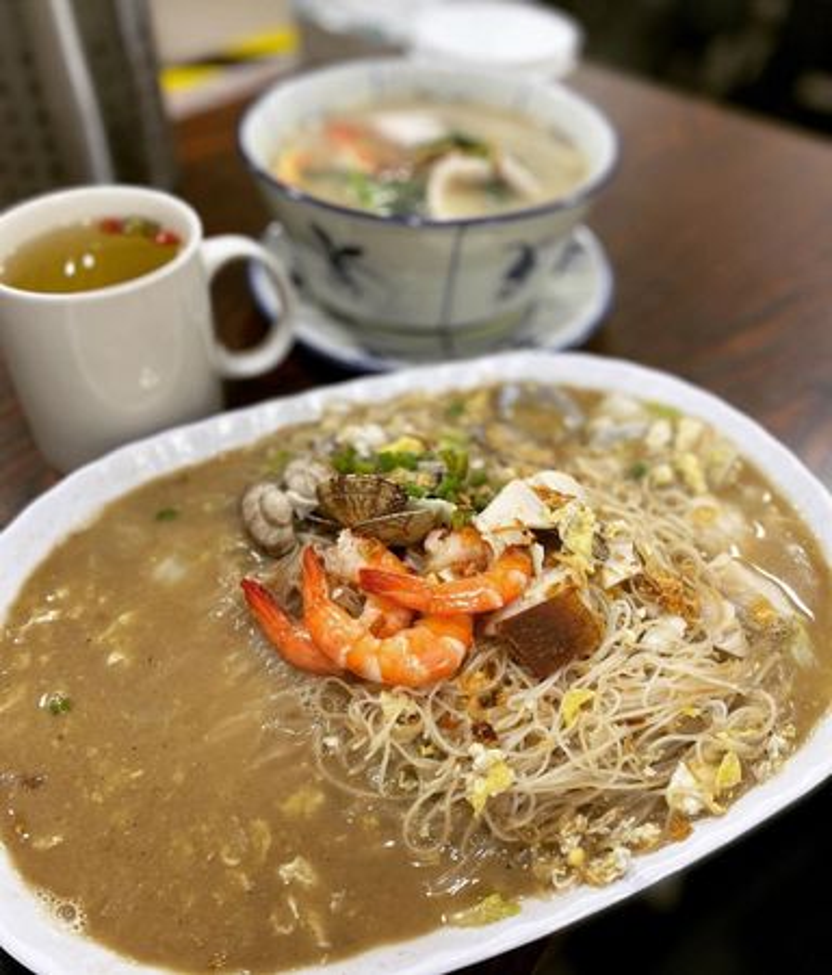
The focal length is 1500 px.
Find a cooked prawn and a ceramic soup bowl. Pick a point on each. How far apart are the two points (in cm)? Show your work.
Cooked prawn: pixel (382, 653), depth ~ 52.4 cm
Ceramic soup bowl: pixel (419, 250), depth ~ 67.0 cm
Offset across the image ~ 16.5 cm
Depth offset = 67.0 - 52.4 = 14.6 cm
Straight-line distance = sqrt(offset across the image**2 + depth offset**2) = sqrt(16.5**2 + 14.6**2) = 22.0 cm
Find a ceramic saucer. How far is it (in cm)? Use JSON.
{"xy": [536, 332], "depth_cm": 74.2}
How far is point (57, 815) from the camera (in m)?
0.51
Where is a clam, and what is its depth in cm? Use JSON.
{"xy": [373, 508], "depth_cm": 55.5}
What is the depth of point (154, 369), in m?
0.62
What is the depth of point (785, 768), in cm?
51.6
